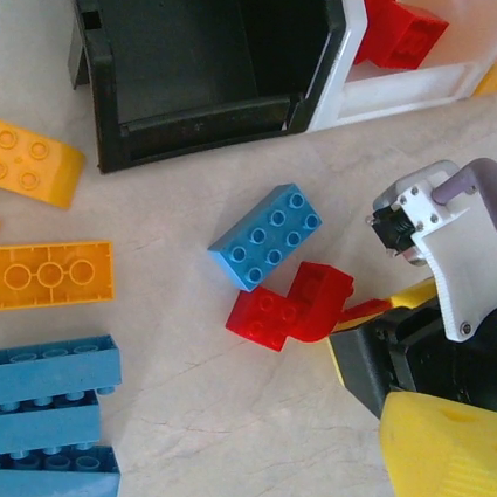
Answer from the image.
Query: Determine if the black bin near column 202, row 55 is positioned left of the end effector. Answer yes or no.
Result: no
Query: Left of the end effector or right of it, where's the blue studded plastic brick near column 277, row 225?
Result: My answer: right.
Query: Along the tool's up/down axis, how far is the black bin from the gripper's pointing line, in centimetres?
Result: Around 5.4 cm up, I think.
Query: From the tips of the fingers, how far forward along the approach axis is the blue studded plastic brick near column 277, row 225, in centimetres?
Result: 17.6 cm from the fingertips.
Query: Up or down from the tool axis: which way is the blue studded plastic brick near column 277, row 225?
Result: Move the gripper down.
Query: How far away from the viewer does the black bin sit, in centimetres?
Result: The camera is 26.9 cm from the black bin.
